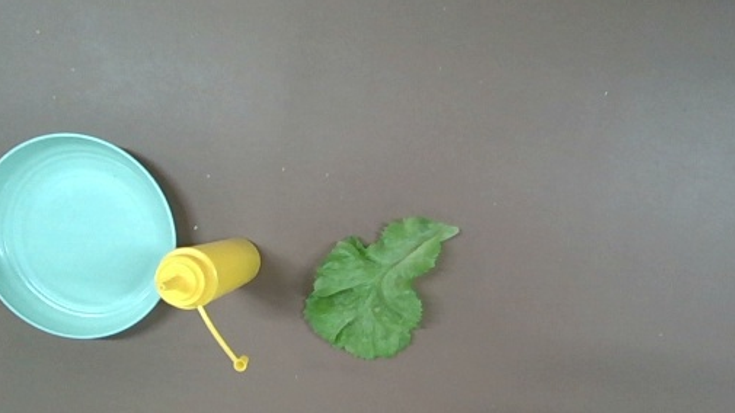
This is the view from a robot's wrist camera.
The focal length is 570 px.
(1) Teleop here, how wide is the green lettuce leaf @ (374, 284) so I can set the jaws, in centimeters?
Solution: The green lettuce leaf @ (374, 284): about 9.8 centimeters.
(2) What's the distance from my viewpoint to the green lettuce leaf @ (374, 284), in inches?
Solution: Roughly 21.7 inches from the viewpoint.
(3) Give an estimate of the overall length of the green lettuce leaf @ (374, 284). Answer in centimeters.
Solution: Estimated 14.1 centimeters.
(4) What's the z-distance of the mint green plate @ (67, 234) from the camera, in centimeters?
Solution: About 55.8 centimeters from the camera.
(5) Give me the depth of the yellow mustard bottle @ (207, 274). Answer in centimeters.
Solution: The camera is 42.3 centimeters from the yellow mustard bottle @ (207, 274).
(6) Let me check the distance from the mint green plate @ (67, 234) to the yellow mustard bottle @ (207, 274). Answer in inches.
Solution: It's about 9.2 inches.
